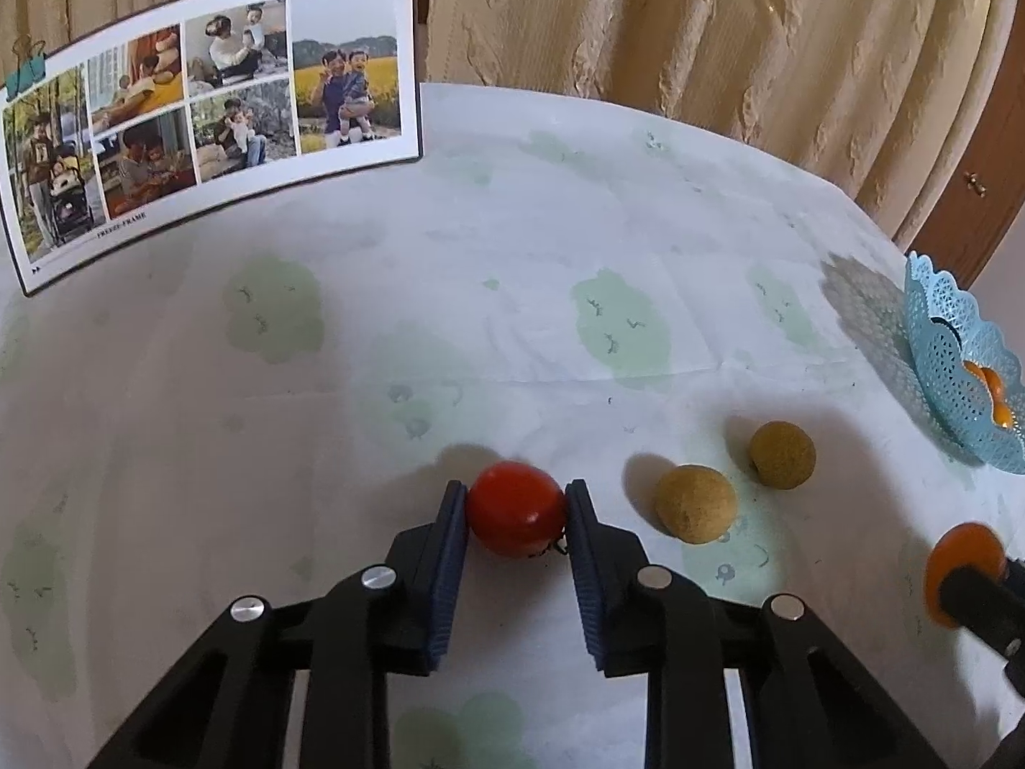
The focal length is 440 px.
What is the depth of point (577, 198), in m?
0.266
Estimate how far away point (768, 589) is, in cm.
12.7
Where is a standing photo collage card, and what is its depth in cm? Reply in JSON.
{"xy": [198, 122], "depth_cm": 17.4}
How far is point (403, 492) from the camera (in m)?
0.132
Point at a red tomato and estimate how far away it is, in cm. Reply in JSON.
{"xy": [516, 508], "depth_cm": 10.8}
